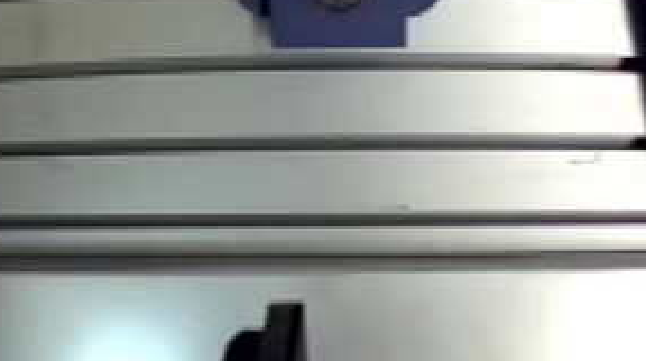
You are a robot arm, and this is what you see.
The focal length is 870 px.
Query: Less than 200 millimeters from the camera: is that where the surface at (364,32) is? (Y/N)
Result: N
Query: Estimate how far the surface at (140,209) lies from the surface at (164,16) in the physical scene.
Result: 124 millimeters
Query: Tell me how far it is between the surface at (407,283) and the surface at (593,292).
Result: 122 millimeters
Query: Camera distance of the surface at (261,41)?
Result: 499 millimeters
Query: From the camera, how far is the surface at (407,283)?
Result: 536 millimeters
